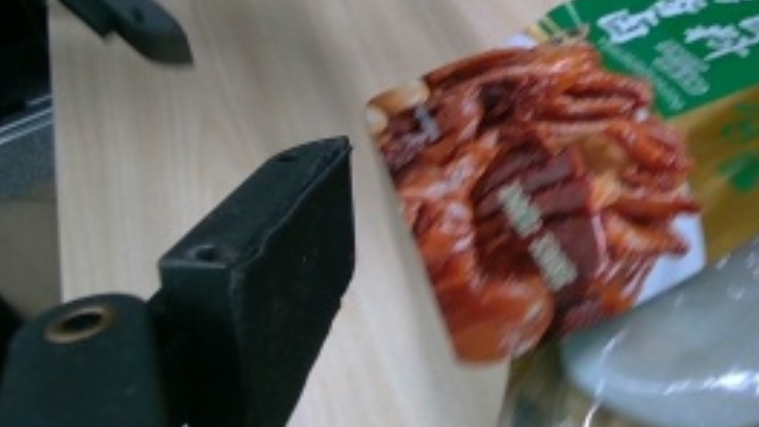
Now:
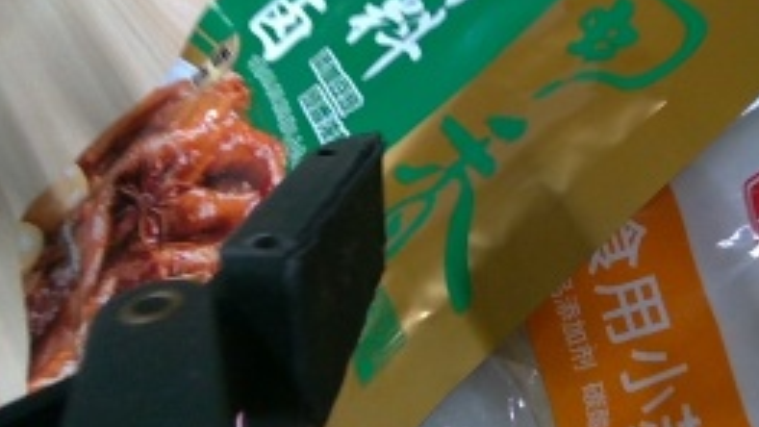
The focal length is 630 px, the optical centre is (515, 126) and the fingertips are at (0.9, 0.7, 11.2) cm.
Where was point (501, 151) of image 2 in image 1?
out of view
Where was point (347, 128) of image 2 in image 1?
[700, 80]
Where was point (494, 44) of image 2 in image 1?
out of view
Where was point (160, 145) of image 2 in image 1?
[523, 72]
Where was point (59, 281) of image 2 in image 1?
[411, 142]
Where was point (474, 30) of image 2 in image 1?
out of view
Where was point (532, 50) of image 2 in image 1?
out of view
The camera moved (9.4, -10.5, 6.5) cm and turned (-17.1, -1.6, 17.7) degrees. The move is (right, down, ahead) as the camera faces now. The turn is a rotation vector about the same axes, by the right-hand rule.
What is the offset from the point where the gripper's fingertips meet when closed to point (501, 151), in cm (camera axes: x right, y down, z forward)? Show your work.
Same point in image 1: out of view, so can't triangulate
Depth ≈ 12.9 cm
Right of the camera = (x - centre x) * depth / focal length = (501 - 515) * 12.9 / 630 = -0.3 cm
Down from the camera = (y - centre y) * depth / focal length = (151 - 126) * 12.9 / 630 = 0.5 cm
Offset = (right, down, depth) - fingertips = (-0.3, 0.5, 12.9) - (0.9, 0.7, 11.2) = (-1.2, -0.2, 1.7) cm
Would closing now pinch that exact spot? no
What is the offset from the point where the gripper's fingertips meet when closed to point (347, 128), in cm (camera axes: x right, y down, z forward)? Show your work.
Same point in image 1: (700, 80)
Lens distortion: small
Corrected for the turn = (700, 80) rotated by (17.1, 1.6, -17.7) degrees = (680, -182)
Parallax in x = 680 - 347 = 333 px
Pixels from centre = 680 - 515 = 165 px
Depth = (focal length * move right - pixels from centre * move ahead) / parallax = (630 * 9.4 - 165 * 6.5) / 333 = (5922 - 1072.5) / 333 = 4849.5 / 333 = 14.6 cm
Right of the camera = (x - centre x) * depth / focal length = (347 - 515) * 14.6 / 630 = -3.9 cm
Down from the camera = (y - centre y) * depth / focal length = (128 - 126) * 14.6 / 630 = 0.0 cm
Offset = (right, down, depth) - fingertips = (-3.9, 0.0, 14.6) - (0.9, 0.7, 11.2) = (-4.8, -0.7, 3.4) cm
Would closing now pinch that exact spot? no
